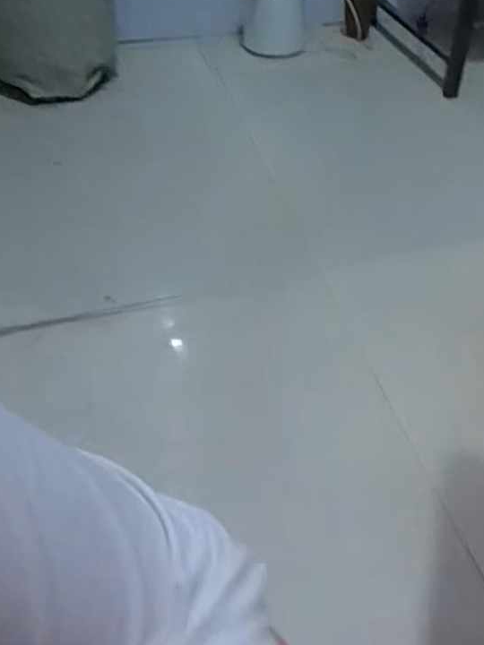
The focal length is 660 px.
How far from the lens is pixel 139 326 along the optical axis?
1.12 metres

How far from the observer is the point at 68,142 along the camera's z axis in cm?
178.9

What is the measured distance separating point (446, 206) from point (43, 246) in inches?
47.04

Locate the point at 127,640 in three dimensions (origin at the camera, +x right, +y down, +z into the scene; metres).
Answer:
(-0.041, 0.116, 0.262)

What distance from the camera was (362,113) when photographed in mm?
2007

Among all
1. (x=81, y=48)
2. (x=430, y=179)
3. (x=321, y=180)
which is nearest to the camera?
(x=81, y=48)

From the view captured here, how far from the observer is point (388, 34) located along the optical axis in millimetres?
1980

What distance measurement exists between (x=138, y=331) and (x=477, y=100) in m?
1.21

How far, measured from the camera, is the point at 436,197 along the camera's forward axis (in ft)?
6.53

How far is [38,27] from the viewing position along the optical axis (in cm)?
167.2

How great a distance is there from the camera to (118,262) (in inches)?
71.82

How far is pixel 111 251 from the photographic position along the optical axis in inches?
71.37

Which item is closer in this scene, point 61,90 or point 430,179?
point 61,90

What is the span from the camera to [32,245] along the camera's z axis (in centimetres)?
177.9

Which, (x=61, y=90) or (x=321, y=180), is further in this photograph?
(x=321, y=180)

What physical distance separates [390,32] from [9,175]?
122.2cm

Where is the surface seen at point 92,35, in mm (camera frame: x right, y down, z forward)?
(-393, -758, 1705)

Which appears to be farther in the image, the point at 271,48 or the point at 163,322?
the point at 271,48

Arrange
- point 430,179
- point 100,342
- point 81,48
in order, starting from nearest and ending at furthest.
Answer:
point 100,342 → point 81,48 → point 430,179

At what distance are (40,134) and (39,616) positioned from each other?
171.6 centimetres

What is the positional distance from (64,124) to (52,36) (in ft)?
0.74

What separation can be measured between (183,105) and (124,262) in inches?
18.83

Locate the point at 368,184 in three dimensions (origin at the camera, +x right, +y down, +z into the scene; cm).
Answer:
(41.3, -44.9, 208.3)
